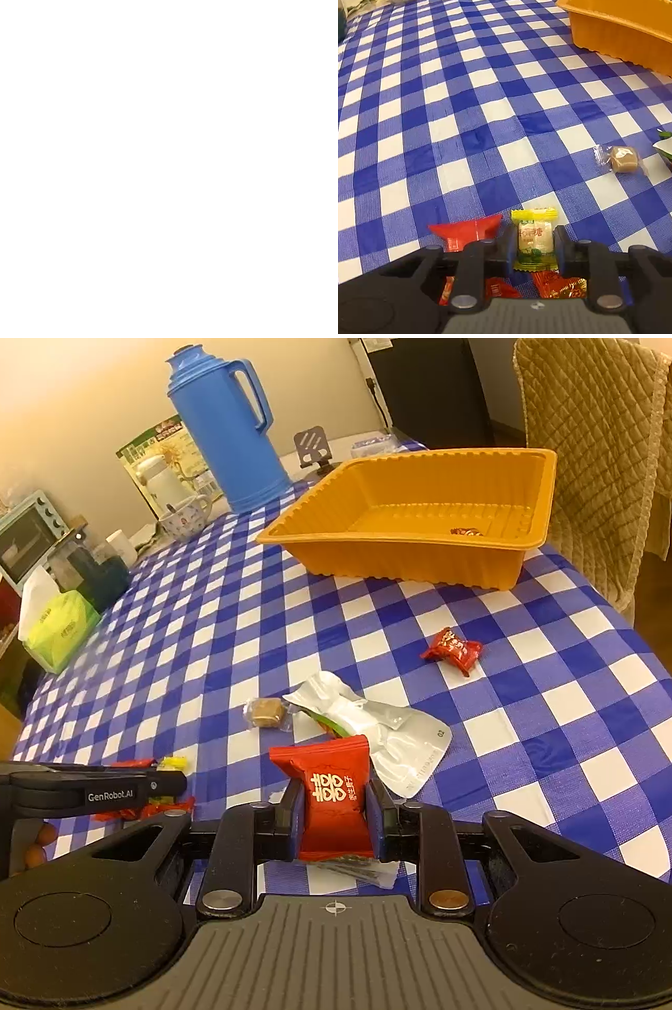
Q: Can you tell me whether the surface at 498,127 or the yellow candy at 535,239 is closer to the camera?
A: The yellow candy at 535,239.
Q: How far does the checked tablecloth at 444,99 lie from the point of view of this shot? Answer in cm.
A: 25.0 cm.
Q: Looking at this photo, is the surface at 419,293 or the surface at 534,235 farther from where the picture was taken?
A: The surface at 534,235.
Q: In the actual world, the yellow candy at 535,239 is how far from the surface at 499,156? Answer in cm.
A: 8.8 cm.
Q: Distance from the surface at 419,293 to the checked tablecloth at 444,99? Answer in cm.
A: 21.9 cm.
